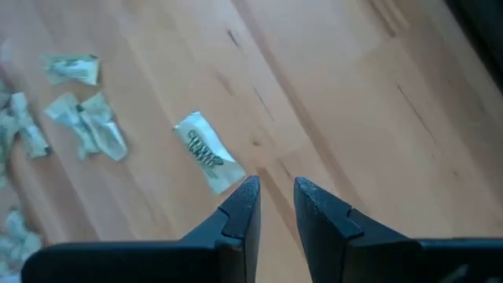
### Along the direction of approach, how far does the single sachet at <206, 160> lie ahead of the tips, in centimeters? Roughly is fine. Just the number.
8

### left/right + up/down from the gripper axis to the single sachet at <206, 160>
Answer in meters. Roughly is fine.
left 0.05, down 0.02

